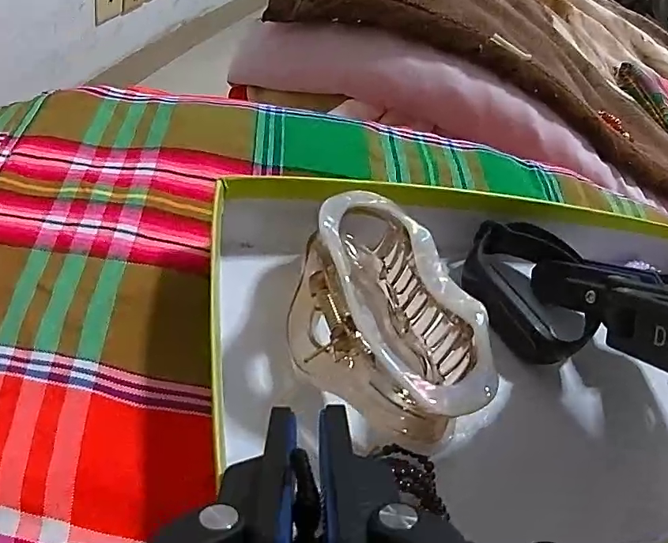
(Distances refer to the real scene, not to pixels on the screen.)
Judging from the image, how far is the spot at (x=633, y=432) from the spot at (x=640, y=232)?

Between the spot at (x=633, y=432) and the spot at (x=640, y=232), the distance is 0.113 metres.

Estimate the camera's range to the spot at (x=129, y=67).

The camera sees the spot at (x=129, y=67) at a depth of 1.047 metres.

Which is the more faraway one, the spot at (x=633, y=432) or the spot at (x=640, y=232)?

Depth comparison of the spot at (x=633, y=432) and the spot at (x=640, y=232): the farther is the spot at (x=640, y=232).

Which of the spot at (x=549, y=439) or the spot at (x=349, y=285) is the shorter distance from the camera?

Between the spot at (x=549, y=439) and the spot at (x=349, y=285), the one more in the foreground is the spot at (x=349, y=285).

Is it more than 0.07 metres from the camera to the spot at (x=412, y=361)? Answer yes or no.

yes

